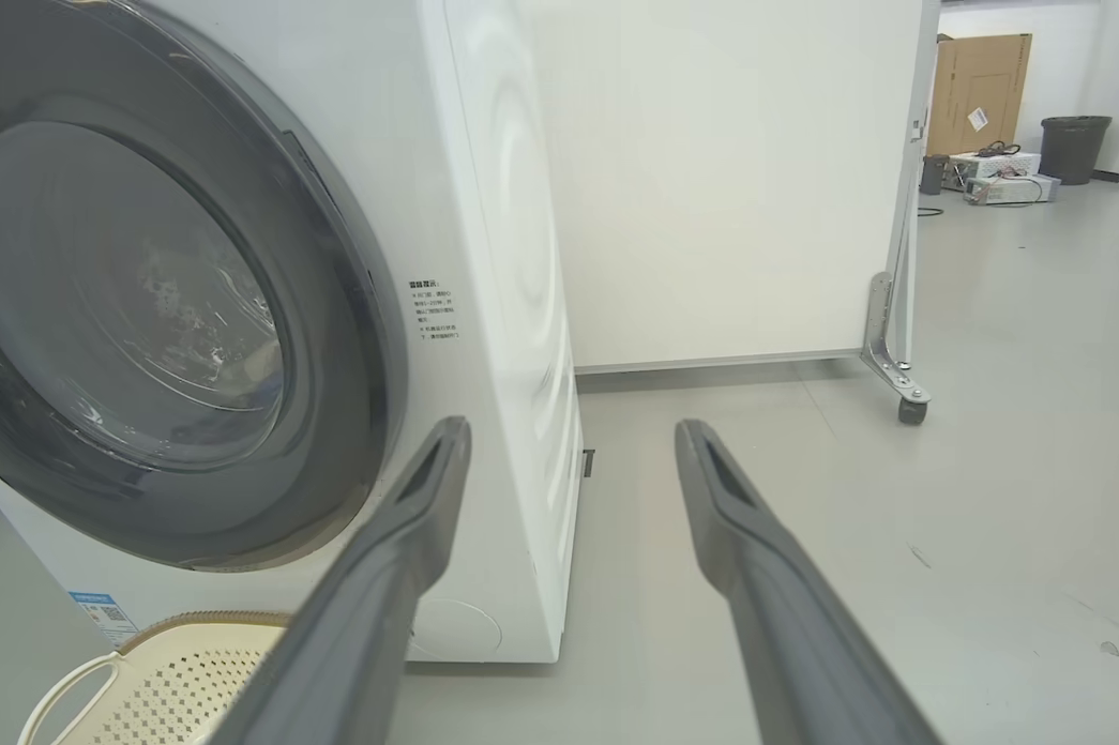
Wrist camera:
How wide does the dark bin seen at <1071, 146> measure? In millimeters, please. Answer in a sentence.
The span of the dark bin seen at <1071, 146> from edge to edge is 252 millimeters.

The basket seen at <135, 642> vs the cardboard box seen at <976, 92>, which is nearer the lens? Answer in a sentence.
Depth-wise, of the basket seen at <135, 642> and the cardboard box seen at <976, 92>, the nearer is the basket.

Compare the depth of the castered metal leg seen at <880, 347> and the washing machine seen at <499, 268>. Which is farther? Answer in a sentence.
Of the castered metal leg seen at <880, 347> and the washing machine seen at <499, 268>, the one with the larger depth is the castered metal leg.

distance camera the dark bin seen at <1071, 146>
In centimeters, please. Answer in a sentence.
The dark bin seen at <1071, 146> lies at roughly 234.9 centimeters from the camera.

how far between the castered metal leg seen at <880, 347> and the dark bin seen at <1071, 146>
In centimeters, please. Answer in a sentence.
Going straight from the castered metal leg seen at <880, 347> to the dark bin seen at <1071, 146> covers 252.6 centimeters.

